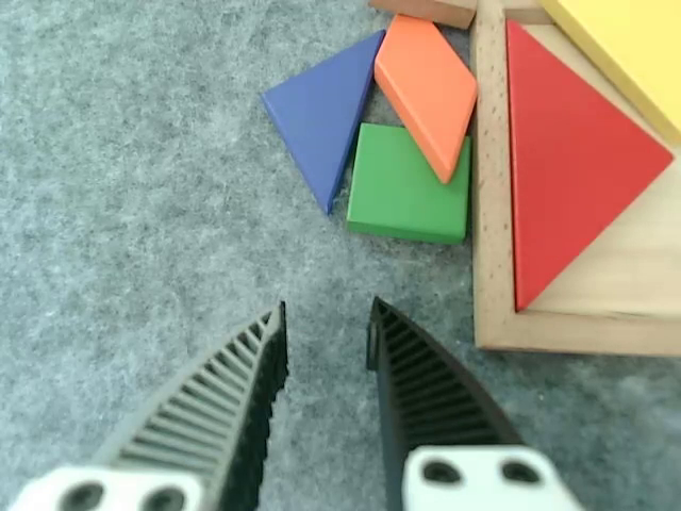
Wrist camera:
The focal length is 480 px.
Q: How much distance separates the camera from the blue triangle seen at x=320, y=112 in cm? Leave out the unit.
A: 15.0
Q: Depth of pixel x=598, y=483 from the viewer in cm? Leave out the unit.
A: 13.0
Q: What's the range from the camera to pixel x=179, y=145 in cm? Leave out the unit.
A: 15.7
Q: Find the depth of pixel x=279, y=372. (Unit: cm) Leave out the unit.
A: 11.7
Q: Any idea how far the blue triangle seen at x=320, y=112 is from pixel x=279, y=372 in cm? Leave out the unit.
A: 8.0
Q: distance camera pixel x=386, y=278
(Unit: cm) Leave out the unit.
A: 14.4
